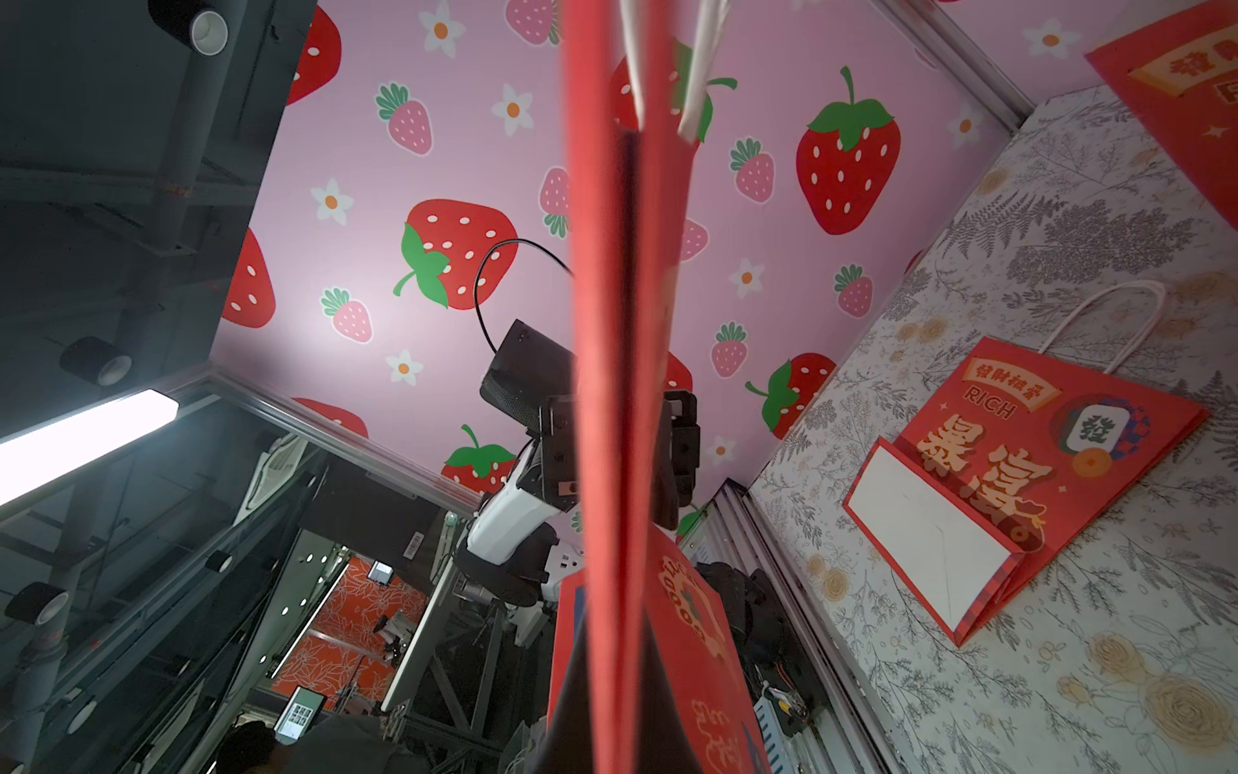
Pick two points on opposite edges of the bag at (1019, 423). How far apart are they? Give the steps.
Actual size ≈ 20.8 cm
Edge pixels: (963, 362), (1102, 511)
Apparent size = sqrt((1102 - 963)^2 + (511 - 362)^2) = 204 px
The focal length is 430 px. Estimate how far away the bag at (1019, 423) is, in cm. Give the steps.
Distance from the camera = focal length * actual size / apparent size = 430 * 20.8 / 204 = 43.8 cm
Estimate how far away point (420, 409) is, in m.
0.798
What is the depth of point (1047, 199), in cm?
55.1
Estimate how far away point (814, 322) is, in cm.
78.2
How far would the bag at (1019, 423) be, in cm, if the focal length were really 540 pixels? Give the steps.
Distance from the camera = focal length * actual size / apparent size = 540 * 20.8 / 204 = 55.1 cm
